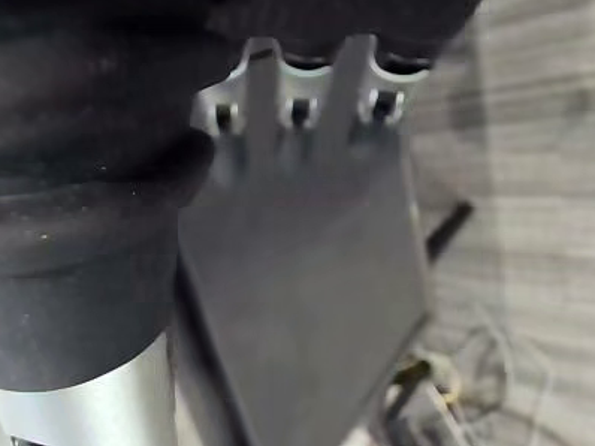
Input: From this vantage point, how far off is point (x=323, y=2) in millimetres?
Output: Roughly 75 millimeters
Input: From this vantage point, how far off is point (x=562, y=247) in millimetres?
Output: Roughly 703 millimeters
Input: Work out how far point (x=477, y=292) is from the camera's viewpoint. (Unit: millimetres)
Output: Roughly 837 millimeters
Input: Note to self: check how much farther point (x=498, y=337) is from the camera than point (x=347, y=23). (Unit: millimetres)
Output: Roughly 773 millimeters
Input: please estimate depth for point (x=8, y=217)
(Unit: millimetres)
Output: Roughly 50 millimeters
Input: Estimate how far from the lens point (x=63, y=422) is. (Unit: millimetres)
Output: Roughly 72 millimeters
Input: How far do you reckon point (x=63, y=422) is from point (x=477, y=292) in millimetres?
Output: Roughly 848 millimeters
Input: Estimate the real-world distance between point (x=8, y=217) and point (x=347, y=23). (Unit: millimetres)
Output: Roughly 65 millimeters
